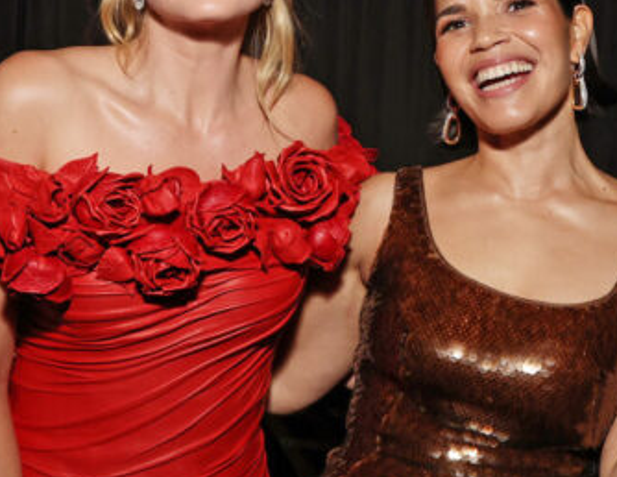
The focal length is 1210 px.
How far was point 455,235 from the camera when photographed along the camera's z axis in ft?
5.15

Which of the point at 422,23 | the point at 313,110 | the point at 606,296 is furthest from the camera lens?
the point at 422,23

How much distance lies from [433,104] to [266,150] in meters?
2.90

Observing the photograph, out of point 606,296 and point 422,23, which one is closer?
point 606,296

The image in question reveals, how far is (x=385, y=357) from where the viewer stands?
1543 mm

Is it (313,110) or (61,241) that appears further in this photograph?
(313,110)

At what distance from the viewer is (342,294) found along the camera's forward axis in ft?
5.63

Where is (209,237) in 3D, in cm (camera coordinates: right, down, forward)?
(-12, 0, 154)

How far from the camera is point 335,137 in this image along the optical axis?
1845mm

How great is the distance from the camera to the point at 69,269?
152cm

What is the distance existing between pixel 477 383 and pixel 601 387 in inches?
6.1

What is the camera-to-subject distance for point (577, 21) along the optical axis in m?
1.65

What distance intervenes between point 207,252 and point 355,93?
310 centimetres

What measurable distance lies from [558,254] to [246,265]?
0.41 meters

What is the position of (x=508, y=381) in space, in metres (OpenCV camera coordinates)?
(0.25, 0.18, 1.46)

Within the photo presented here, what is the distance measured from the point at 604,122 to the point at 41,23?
232 centimetres

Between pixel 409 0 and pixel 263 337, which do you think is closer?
pixel 263 337

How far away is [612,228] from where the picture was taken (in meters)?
1.56

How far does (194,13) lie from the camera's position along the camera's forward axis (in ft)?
5.02

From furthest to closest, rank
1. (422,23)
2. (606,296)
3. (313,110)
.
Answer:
1. (422,23)
2. (313,110)
3. (606,296)

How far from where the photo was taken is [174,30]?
163 cm

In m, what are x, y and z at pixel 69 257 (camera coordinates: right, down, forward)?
(-0.29, 0.02, 1.52)

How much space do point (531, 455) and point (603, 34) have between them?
9.88 feet
